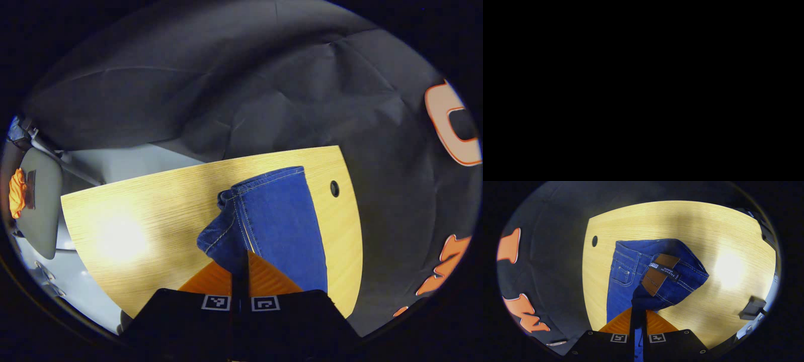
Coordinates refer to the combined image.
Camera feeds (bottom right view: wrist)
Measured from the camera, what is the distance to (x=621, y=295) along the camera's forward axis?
28.9cm

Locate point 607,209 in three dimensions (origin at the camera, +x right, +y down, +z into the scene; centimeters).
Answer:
(-19.6, -39.8, 40.8)

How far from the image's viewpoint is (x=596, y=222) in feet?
1.134

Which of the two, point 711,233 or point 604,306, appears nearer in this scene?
point 711,233

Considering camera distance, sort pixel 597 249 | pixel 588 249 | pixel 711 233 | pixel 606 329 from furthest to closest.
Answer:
1. pixel 588 249
2. pixel 597 249
3. pixel 711 233
4. pixel 606 329

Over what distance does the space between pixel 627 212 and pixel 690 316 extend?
1.200ft

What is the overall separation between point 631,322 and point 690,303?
0.144 m

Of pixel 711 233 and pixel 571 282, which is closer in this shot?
pixel 711 233

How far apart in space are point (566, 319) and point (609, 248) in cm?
63.6

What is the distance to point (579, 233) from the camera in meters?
0.375

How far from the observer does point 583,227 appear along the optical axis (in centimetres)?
38.1

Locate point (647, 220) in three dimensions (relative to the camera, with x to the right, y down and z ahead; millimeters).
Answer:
(13, -145, 208)

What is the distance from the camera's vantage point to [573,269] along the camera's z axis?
1.385 ft

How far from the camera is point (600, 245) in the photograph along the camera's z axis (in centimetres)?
34.0

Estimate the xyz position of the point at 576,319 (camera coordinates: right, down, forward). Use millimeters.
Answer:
(-496, 426, 507)

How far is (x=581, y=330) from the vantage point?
556mm

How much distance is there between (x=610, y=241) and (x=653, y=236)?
0.553ft

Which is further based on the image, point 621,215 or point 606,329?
point 621,215

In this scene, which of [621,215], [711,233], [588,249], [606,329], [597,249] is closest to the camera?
[606,329]

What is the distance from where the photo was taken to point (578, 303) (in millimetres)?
505

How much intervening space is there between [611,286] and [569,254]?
30.9cm

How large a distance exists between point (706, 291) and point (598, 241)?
41.0 cm

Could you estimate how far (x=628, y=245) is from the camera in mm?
251
